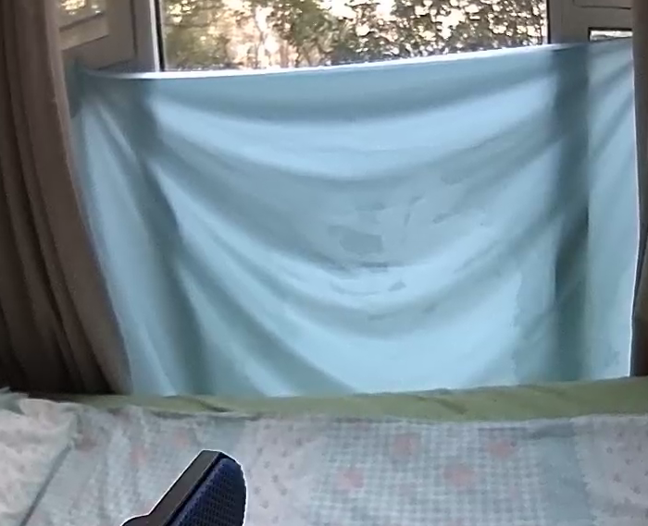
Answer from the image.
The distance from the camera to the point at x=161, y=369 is 1.47 m.
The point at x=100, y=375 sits 1.30 m from the camera.
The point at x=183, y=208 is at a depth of 1.28 m.
